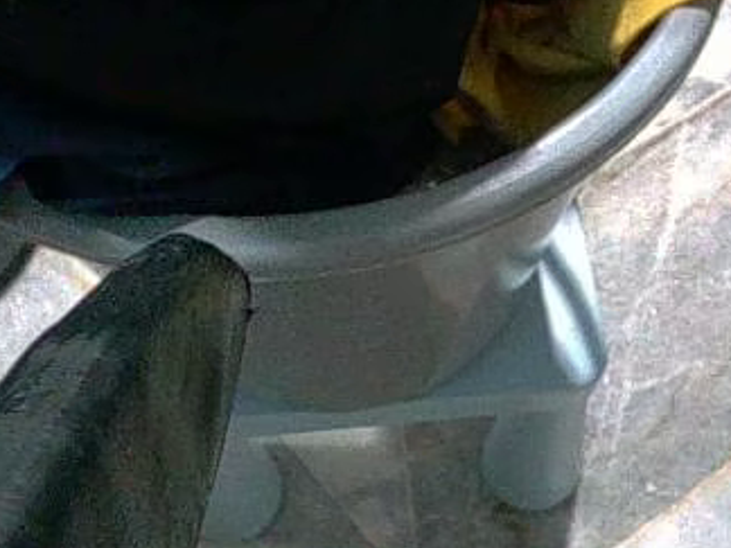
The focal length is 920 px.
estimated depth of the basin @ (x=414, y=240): 25 cm
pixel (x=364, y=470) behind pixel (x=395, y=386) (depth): 29 cm
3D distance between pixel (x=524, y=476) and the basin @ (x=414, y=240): 54 cm
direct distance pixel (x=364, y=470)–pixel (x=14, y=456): 77 cm
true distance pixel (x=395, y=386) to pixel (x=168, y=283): 44 cm
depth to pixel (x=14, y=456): 6 cm
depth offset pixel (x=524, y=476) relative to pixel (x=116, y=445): 67 cm
